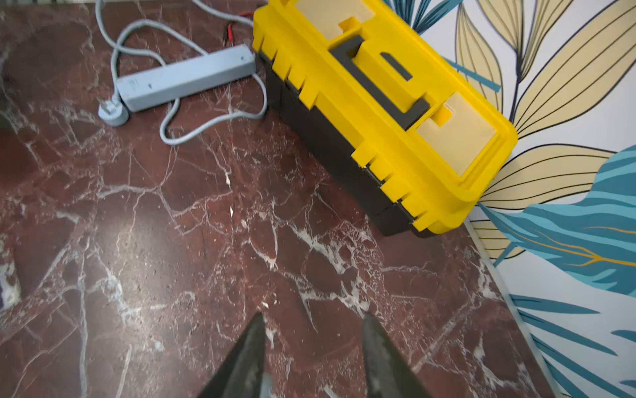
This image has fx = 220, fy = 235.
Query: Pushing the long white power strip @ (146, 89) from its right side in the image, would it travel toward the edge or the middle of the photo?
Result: the edge
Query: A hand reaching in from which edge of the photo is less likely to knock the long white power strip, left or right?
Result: right
